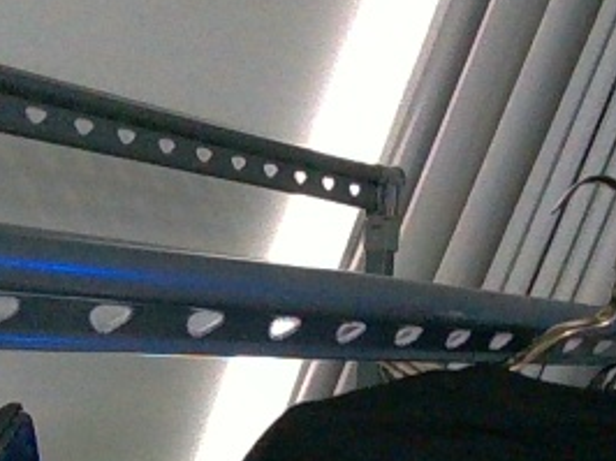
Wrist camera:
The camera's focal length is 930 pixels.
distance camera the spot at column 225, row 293 42 centimetres.
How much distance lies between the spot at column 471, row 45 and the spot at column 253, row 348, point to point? 105 centimetres.
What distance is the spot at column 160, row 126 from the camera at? 126 centimetres.
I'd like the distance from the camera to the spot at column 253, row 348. 46 centimetres.
